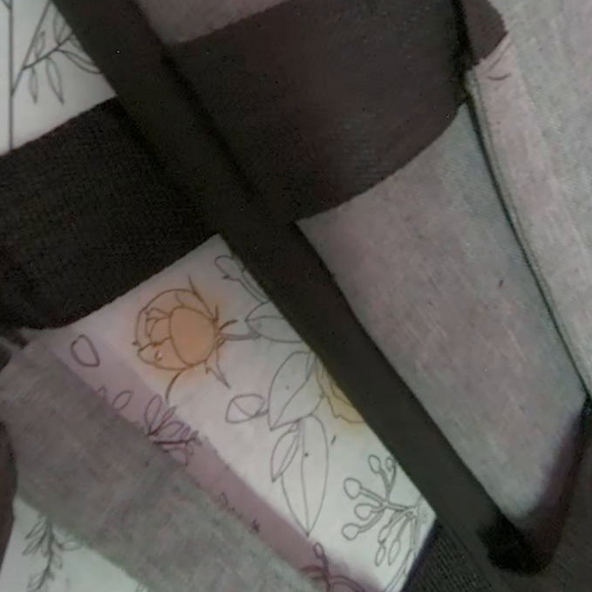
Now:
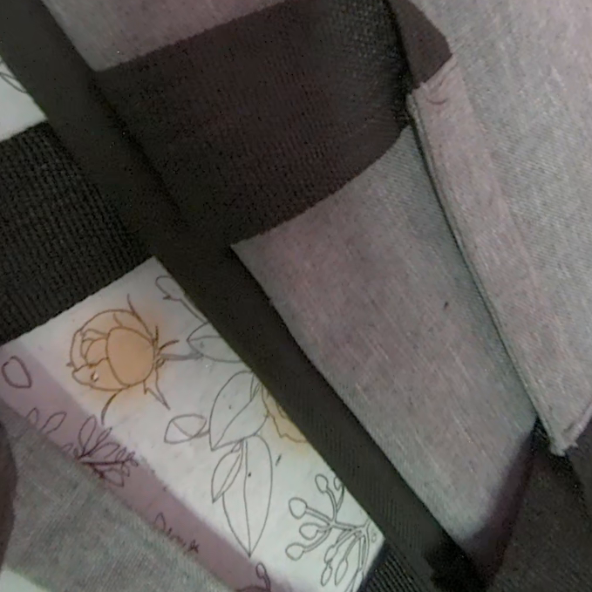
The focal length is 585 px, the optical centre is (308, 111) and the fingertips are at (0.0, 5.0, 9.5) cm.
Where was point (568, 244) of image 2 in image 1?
out of view
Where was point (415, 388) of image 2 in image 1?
[472, 366]
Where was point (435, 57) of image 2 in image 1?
[493, 34]
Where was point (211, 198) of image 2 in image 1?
[280, 174]
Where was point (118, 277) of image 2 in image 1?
[181, 256]
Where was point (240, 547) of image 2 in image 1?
[298, 527]
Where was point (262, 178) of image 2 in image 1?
[328, 154]
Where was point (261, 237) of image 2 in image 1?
[327, 214]
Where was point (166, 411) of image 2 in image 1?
[227, 390]
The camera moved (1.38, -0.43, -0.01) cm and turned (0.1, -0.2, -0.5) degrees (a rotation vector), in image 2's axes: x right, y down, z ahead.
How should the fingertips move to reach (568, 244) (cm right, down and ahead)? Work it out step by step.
Match in image 1: out of view, so can't triangulate
Estimated depth ≈ 15.9 cm
Right of the camera ≈ 7.1 cm
Down from the camera ≈ 3.4 cm
From the fingertips = (right, down, depth) - fingertips = (7.1, 3.4, 15.9) - (0.0, 5.0, 9.5) = (7.1, -1.6, 6.4) cm
Would closing now pinch that exact spot? no
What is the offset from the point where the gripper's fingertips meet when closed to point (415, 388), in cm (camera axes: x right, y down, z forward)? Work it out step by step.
Match in image 1: (472, 366)
Lens distortion: small
With the camera's turn undone = (472, 366) rotated by (-0.1, 0.2, 0.5) degrees = (472, 369)
Disparity in x = 472 - 415 = 57 px
Pixels from centre = 472 - 308 = 164 px
Depth = (focal length * move right - pixels from centre * move ahead) / disparity = (585 * 1.38 - 164 * (-0.01)) / 57 = (807.3 - (-1.64)) / 57 = 808.94 / 57 = 14.2 cm
Right of the camera ≈ 2.6 cm
Down from the camera ≈ 6.3 cm
From the fingertips = (right, down, depth) - fingertips = (2.6, 6.3, 14.2) - (0.0, 5.0, 9.5) = (2.6, 1.3, 4.7) cm
Would closing now pinch that exact spot? no
